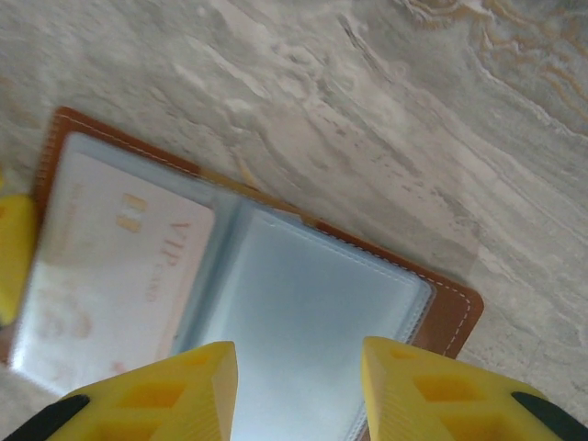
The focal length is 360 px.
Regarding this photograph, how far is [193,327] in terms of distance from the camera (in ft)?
0.40

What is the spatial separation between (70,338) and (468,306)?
139 mm

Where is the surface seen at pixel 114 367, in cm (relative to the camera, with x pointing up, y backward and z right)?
(-5.2, -12.6, -6.4)

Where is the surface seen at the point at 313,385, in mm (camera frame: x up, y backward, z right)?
(-57, -123, 6)

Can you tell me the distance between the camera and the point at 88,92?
12.6 centimetres

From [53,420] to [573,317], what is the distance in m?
0.14

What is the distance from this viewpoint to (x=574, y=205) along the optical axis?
0.360 ft

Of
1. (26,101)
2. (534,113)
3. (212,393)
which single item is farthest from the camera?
(26,101)

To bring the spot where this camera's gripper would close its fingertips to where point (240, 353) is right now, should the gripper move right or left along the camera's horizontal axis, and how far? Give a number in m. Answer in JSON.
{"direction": "left", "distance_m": 0.020}

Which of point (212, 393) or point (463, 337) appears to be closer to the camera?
point (212, 393)

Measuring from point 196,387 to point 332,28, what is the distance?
107 millimetres

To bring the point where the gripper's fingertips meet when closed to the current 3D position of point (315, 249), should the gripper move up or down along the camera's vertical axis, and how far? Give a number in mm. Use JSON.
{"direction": "up", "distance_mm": 26}

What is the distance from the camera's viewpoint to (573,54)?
104mm

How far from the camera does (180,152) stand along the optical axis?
0.12 meters

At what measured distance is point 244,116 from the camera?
0.12m

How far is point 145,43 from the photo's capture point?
12.1 cm

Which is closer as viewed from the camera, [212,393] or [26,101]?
[212,393]

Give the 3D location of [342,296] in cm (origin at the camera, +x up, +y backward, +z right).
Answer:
(-2.4, -11.4, 1.5)

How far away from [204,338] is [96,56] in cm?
10.5

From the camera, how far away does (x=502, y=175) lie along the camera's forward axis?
11.1 cm

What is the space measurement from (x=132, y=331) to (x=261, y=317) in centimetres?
4.4

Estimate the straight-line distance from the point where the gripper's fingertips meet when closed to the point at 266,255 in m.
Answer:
0.04

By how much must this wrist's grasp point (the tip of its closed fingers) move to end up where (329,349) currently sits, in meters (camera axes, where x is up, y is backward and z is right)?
(-0.007, -0.025, 0.010)

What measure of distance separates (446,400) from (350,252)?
50mm

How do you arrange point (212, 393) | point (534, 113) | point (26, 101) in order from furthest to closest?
point (26, 101), point (534, 113), point (212, 393)

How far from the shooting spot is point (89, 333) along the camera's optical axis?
0.409 ft

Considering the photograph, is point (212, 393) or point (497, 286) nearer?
point (212, 393)
